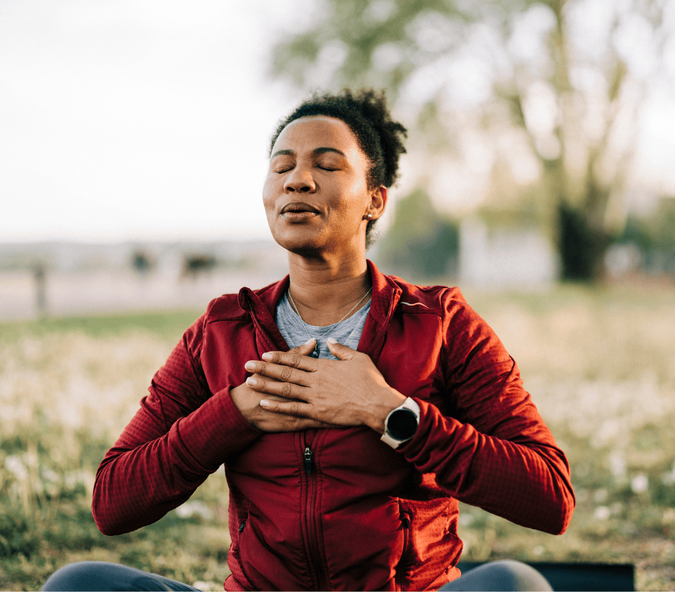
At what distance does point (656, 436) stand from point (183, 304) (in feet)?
46.2

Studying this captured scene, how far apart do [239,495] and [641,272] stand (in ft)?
139

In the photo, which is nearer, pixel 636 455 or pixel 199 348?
pixel 199 348

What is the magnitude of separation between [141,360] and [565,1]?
12381 millimetres

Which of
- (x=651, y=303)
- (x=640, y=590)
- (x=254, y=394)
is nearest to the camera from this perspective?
(x=254, y=394)

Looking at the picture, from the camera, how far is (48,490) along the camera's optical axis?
12.6 ft

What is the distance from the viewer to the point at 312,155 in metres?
2.02

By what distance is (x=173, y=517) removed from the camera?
3.85m

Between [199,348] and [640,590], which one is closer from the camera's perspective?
[199,348]

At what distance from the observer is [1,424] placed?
15.7 feet

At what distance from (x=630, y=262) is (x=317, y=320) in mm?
42384

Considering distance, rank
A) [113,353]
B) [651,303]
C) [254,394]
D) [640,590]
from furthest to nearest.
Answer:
1. [651,303]
2. [113,353]
3. [640,590]
4. [254,394]

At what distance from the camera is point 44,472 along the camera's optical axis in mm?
4105

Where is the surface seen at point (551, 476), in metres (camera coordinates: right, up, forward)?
(0.62, -0.52, 1.75)

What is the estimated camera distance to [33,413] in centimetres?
507

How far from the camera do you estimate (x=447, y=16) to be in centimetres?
1429

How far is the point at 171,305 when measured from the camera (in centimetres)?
1678

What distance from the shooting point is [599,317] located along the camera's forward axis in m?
11.4

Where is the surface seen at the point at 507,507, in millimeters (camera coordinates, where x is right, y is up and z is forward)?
(478, -593, 1689)

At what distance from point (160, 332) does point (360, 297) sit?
876 centimetres

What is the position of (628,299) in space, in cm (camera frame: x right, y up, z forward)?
(697, -9, 1441)

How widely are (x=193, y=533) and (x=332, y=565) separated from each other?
216 cm

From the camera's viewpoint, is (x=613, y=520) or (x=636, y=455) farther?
(x=636, y=455)
